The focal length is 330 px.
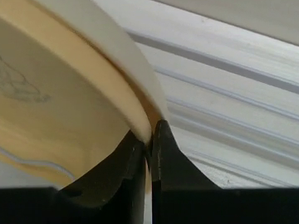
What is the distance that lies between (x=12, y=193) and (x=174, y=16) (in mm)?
304

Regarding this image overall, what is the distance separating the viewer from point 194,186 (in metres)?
0.077

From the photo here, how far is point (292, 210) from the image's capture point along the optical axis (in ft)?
0.102

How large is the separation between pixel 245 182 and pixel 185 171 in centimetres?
20.0

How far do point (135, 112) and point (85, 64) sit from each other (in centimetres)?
2.7

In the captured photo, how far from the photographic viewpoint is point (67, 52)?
10.2 centimetres

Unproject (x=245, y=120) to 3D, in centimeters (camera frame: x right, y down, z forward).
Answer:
(8.5, 0.7, 28.7)

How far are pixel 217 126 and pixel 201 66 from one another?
0.193 feet

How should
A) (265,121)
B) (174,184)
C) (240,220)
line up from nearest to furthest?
(240,220) → (174,184) → (265,121)

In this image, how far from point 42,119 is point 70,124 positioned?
0.69 inches

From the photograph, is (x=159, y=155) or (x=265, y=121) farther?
(x=265, y=121)

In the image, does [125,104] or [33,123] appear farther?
[33,123]

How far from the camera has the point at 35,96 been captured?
0.164 metres

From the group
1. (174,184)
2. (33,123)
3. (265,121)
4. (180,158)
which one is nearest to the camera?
(174,184)

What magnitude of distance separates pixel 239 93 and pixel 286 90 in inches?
1.74

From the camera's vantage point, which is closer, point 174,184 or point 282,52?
point 174,184

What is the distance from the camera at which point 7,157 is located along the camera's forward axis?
0.201 meters

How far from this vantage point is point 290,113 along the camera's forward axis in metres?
0.285

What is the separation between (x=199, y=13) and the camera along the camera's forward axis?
1.036 ft

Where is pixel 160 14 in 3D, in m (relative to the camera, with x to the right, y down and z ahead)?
(0.011, -0.098, 0.318)

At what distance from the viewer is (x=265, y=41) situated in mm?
307

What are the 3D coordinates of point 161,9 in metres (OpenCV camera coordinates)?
(0.012, -0.103, 0.319)

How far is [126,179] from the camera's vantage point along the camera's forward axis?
3.26 inches
